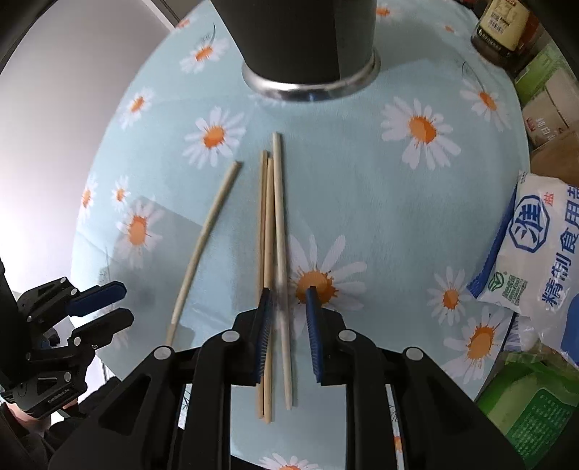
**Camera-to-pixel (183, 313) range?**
Maybe 14.8 cm.

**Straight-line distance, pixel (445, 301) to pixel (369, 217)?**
It's about 7.5 cm.

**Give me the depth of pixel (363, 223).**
Depth: 12.7 cm.

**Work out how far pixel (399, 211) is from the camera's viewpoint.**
Looks like 12.2 cm.

